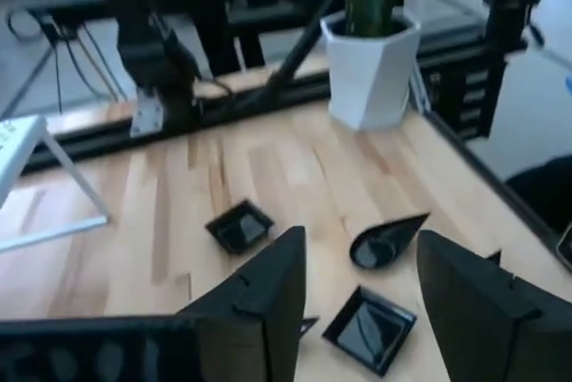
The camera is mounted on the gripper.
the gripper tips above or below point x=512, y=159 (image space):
below
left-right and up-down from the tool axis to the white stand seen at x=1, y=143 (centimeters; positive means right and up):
[-32.0, -2.9]
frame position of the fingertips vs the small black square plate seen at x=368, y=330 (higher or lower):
higher
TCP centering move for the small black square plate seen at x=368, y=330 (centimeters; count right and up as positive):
[2.1, -18.1]
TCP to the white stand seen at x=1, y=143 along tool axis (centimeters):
23.4
